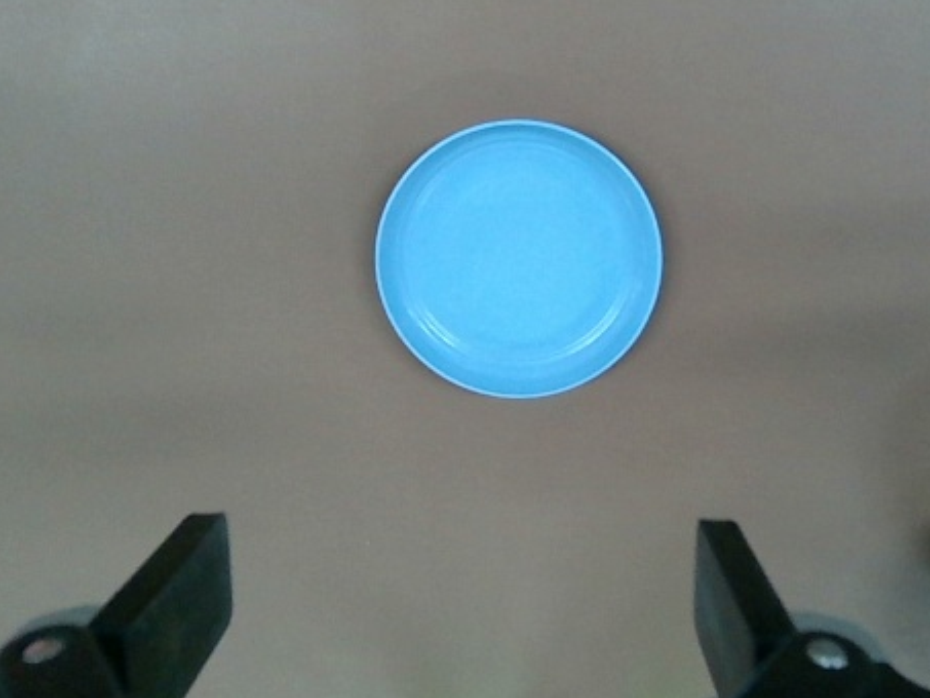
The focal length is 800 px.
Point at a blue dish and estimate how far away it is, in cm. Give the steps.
Position in the image: (518, 261)
Edge pixels: (418, 359), (619, 158)
Size in the image = sqrt((619 - 418)^2 + (359 - 158)^2) = 284 px
Physical size ≈ 20.2 cm
Distance = focal length * physical size / size in the image = 800 * 20.2 / 284 = 56.9 cm
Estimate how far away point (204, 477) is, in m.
0.62
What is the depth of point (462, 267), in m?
0.57
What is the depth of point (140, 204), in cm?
57.0
